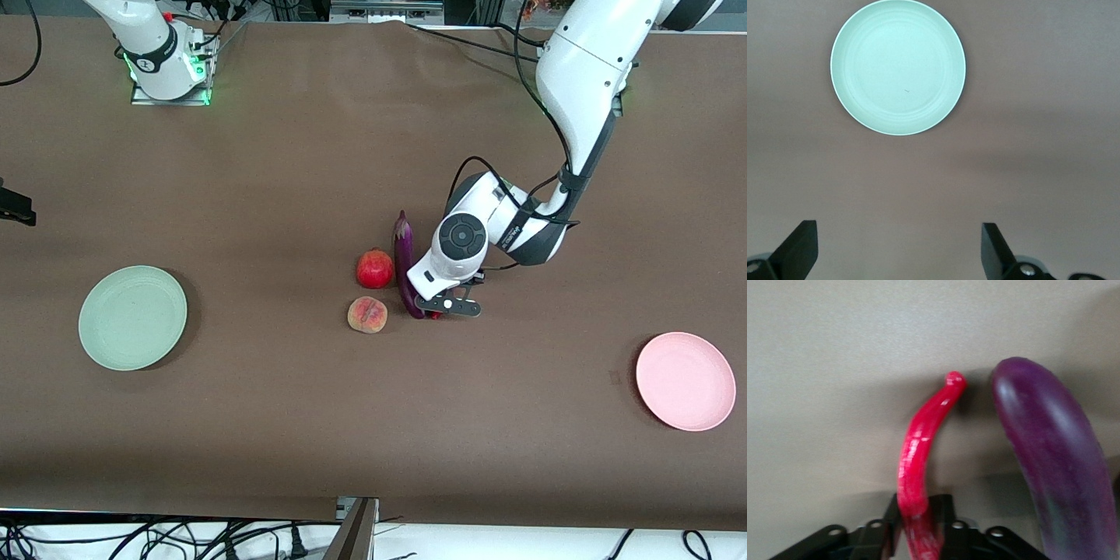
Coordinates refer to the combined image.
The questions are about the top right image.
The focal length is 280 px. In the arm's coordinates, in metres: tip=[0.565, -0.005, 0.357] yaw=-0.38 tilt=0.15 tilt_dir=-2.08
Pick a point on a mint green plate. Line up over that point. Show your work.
Mint green plate: at (898, 67)
Spot straight below the gripper: (915, 109)
Offset right in the picture ~ -0.030 m
Offset up in the picture ~ 0.074 m
Picture right, in the arm's axes = (cos(yaw), sin(yaw)) = (cos(-0.38), sin(-0.38)) = (0.929, -0.371)
Picture up, in the arm's axes = (-sin(yaw), cos(yaw)) = (0.371, 0.929)
Move = offset right * picture right + offset up * picture up = -0.030 * (0.929, -0.371) + 0.074 * (0.371, 0.929) = (0.000, 0.080) m
Goal = tip + move = (0.565, -0.005) + (0.000, 0.080) = (0.565, 0.075) m
Length of the move = sqrt(0.000**2 + 0.080**2) = 0.080 m
Lined up to begin with (within 0.02 m)? 0.080 >= 0.02, so no
